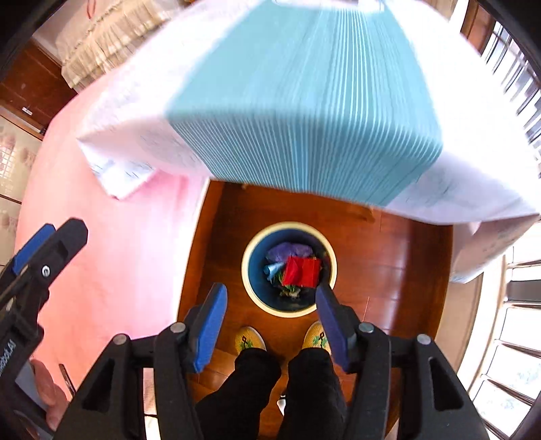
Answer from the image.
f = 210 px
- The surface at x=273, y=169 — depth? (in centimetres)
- roughly 20.9 cm
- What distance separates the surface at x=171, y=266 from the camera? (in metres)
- roughly 0.458 m
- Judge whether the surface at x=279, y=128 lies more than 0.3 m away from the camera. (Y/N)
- N
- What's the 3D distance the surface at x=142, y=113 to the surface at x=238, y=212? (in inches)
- roughly 26.0 in
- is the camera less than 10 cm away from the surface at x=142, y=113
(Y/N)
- N
